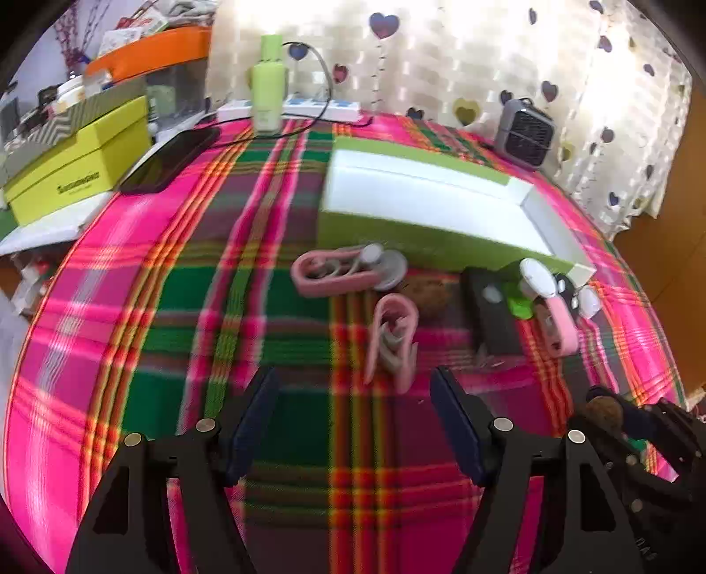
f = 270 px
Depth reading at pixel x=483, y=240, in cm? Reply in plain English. I'd estimate 15.8 centimeters.
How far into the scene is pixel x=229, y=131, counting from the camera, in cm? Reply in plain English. About 33.0 centimeters.
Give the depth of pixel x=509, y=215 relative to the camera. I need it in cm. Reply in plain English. Roughly 25.9 centimeters.
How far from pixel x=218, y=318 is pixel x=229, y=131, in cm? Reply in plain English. About 35.1 centimeters apart.
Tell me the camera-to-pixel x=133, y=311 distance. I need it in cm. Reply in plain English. About 13.3 centimeters from the camera.
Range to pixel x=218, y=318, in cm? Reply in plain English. The depth is 14.0 centimeters.
